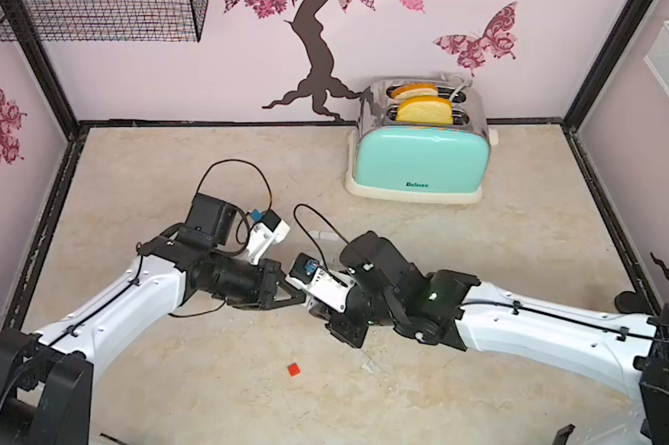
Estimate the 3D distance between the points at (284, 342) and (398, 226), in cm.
32.8
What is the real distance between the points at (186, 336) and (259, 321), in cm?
12.8
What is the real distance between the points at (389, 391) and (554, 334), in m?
0.412
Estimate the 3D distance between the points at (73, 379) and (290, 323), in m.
0.531
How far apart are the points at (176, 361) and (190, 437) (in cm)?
12.2
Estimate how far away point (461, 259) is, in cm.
100.5
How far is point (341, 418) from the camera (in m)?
0.828
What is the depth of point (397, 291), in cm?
62.9
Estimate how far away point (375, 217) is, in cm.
107.1
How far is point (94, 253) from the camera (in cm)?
102.7
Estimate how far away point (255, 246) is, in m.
0.786
